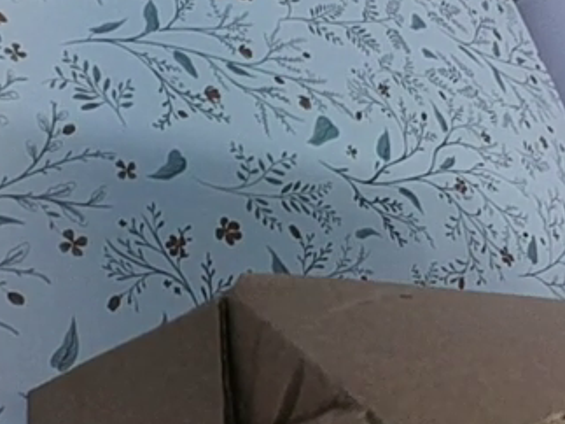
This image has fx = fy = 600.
[request] Is the camera closer to pixel (217,27) than to pixel (488,16)? Return JSON.
[reply] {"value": true}
[request] Which is nearer to us in this shot, pixel (62,191) or pixel (539,286)? Return JSON.
[reply] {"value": "pixel (62,191)"}
[request] Estimate the real-world distance between pixel (539,286) and pixel (62,191). (in inches) Roughly is fine. Return JSON.
[reply] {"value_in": 17}
[request] Tell me the distance from the viewpoint to pixel (536,79). (in inches) Roughly is fine. Return JSON.
[reply] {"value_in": 27}
